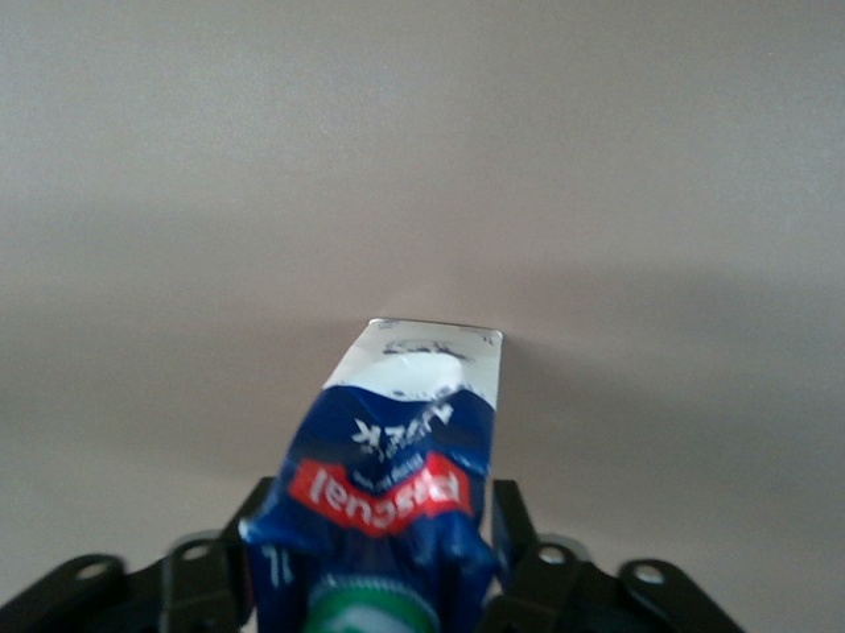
The green cap: nearer than 100 mm to the end effector's fingertips? Yes or no?
Answer:
Yes
